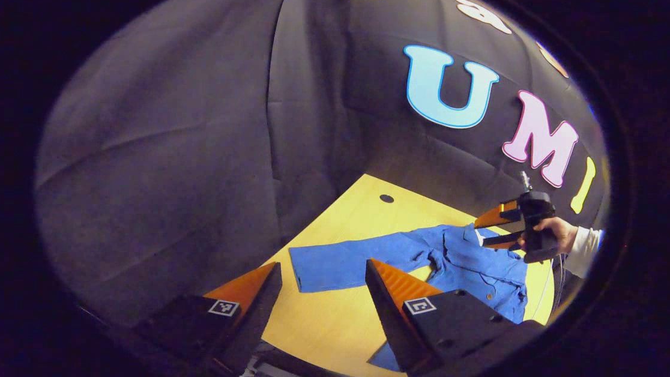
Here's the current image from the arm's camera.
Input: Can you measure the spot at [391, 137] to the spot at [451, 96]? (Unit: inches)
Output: 10.9
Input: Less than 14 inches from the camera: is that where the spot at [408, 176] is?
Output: No.
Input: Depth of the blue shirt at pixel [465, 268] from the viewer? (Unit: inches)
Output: 15.1
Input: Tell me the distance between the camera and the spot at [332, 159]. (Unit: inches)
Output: 31.8
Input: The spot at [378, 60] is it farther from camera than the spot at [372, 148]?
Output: No.
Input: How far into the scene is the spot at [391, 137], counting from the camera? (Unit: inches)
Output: 25.1
